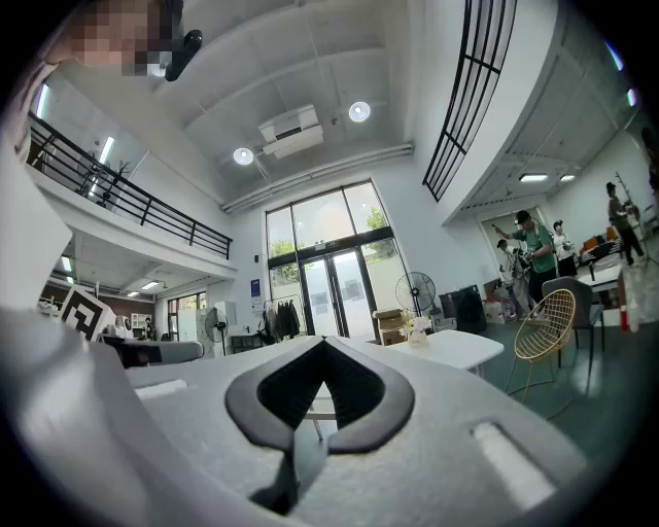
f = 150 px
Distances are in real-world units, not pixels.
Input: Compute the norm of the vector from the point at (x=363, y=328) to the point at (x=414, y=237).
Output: Roughly 2.38 m.
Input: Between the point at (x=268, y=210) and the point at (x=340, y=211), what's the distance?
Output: approx 2.33 m
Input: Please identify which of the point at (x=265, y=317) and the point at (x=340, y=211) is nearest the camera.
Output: Closer: the point at (x=265, y=317)
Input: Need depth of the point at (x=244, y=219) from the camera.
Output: Roughly 4.64 m.
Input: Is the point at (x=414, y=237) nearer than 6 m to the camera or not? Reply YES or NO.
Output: YES
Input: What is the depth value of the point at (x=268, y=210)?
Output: About 4.76 m from the camera.
